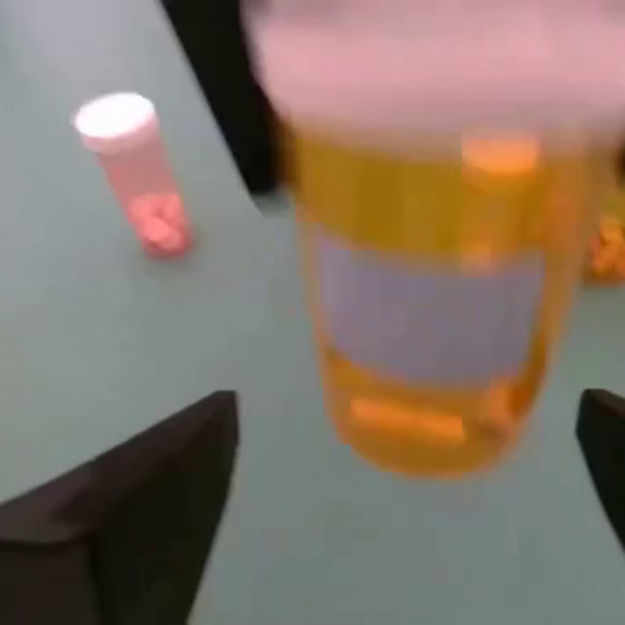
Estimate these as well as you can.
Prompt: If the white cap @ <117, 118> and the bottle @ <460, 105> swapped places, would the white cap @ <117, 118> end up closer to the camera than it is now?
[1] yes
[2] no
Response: [1] yes

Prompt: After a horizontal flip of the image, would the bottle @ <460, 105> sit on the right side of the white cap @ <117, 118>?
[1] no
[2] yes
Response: [1] no

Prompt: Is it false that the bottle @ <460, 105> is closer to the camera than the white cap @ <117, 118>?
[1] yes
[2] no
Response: [2] no

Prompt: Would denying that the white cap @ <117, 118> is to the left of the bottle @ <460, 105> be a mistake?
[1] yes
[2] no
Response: [1] yes

